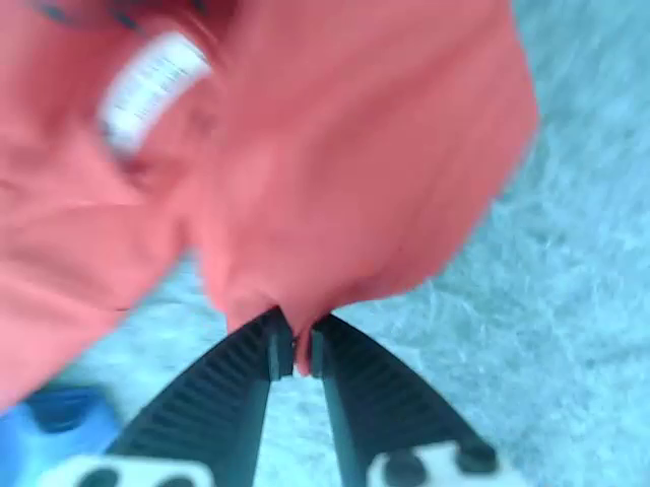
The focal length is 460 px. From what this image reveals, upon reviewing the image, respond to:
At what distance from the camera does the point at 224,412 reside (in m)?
0.092

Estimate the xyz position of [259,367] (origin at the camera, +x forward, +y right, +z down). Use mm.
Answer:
(109, -15, 29)

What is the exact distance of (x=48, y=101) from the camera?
0.152m

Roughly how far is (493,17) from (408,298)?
0.367 ft

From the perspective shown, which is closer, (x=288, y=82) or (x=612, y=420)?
(x=288, y=82)

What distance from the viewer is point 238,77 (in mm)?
143

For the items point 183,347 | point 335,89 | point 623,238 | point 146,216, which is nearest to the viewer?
point 335,89

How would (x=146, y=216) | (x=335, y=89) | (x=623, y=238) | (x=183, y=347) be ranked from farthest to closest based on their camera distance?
(x=183, y=347) → (x=623, y=238) → (x=146, y=216) → (x=335, y=89)

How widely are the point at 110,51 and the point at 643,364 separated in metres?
0.256

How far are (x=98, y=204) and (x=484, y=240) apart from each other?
151 millimetres

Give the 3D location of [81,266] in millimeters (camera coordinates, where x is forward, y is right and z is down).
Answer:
(180, -94, 9)

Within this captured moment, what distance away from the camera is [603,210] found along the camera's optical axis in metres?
0.184

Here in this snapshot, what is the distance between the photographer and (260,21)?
0.451 ft

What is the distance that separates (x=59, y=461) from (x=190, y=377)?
155 mm

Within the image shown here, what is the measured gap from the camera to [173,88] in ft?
0.475

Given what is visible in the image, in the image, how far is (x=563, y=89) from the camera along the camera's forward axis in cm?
16.4

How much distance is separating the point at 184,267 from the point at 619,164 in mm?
177

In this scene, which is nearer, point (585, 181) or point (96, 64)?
point (96, 64)

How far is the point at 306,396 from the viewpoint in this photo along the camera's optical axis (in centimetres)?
22.3

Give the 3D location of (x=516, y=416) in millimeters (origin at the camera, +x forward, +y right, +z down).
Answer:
(228, 95, 85)

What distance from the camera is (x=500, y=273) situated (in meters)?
0.196

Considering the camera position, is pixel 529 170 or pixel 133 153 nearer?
pixel 133 153

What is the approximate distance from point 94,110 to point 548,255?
0.180 meters
